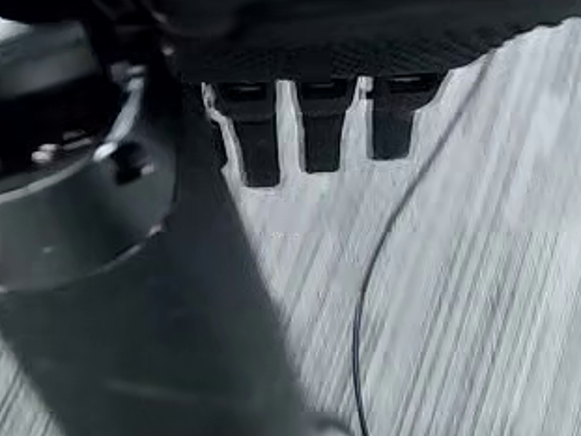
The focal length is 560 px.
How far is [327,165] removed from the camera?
14.4 centimetres

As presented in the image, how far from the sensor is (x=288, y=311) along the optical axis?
0.603 metres

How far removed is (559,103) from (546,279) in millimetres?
210

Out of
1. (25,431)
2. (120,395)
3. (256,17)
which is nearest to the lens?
(256,17)

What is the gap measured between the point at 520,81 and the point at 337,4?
68.8cm

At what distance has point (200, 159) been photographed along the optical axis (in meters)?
0.080

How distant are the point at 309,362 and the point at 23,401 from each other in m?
0.299

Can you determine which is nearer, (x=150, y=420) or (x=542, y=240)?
(x=150, y=420)

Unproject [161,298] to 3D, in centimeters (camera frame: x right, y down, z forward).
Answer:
(-1.8, 1.2, 7.9)

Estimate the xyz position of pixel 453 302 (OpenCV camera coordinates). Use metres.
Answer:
(0.173, 0.091, 0.608)

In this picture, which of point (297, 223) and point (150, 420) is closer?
point (150, 420)

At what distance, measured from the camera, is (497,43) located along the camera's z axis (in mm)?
70

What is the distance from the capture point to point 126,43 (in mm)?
70

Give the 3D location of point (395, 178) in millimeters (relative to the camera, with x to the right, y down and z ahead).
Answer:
(118, -44, 643)

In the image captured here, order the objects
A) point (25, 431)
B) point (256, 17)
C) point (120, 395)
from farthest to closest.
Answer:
1. point (25, 431)
2. point (120, 395)
3. point (256, 17)

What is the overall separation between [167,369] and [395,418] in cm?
53.8

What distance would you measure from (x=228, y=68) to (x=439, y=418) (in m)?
0.573

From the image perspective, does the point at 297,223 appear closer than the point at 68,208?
No

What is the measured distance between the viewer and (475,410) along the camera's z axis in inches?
22.81

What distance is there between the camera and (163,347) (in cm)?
8.3

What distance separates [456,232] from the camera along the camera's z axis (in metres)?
0.628

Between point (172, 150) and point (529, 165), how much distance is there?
64.4 centimetres

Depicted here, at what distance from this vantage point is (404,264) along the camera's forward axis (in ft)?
2.026
